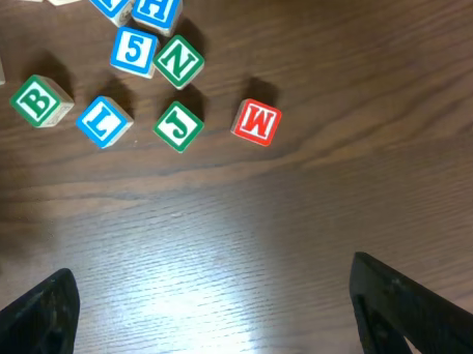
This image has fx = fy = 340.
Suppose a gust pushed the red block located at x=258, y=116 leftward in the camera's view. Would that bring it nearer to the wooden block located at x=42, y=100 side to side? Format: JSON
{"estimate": "yes"}

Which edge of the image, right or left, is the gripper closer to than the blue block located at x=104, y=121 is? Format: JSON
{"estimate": "right"}

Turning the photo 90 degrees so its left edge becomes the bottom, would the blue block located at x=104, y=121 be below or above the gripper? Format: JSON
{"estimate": "below"}

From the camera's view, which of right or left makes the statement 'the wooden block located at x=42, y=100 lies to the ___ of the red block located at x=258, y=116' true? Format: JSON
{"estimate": "left"}

